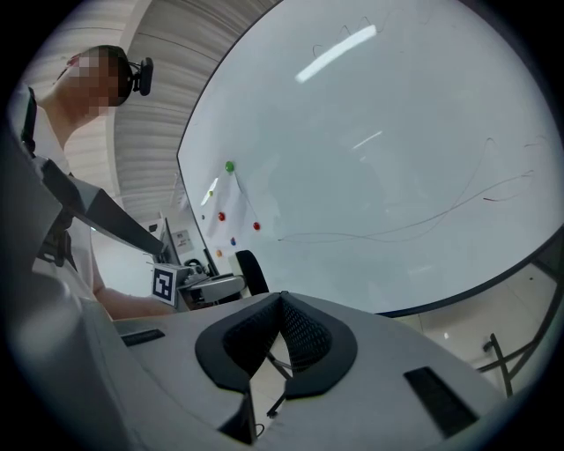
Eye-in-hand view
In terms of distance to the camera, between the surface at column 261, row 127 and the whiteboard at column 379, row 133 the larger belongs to the surface at column 261, row 127.
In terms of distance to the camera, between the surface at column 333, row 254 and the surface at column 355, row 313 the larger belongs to the surface at column 333, row 254.
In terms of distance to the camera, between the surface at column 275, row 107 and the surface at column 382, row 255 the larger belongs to the surface at column 275, row 107.
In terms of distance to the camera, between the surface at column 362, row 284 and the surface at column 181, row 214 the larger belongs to the surface at column 181, row 214.
